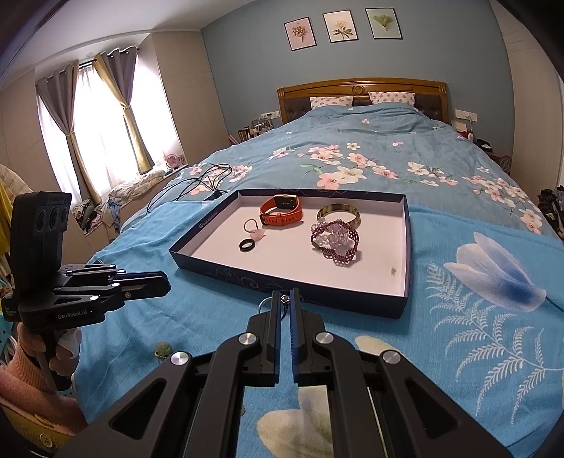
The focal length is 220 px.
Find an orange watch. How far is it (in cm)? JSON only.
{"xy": [281, 201], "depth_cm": 35.4}
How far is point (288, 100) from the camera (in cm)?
200.8
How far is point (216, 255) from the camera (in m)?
0.297
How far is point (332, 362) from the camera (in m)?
0.066
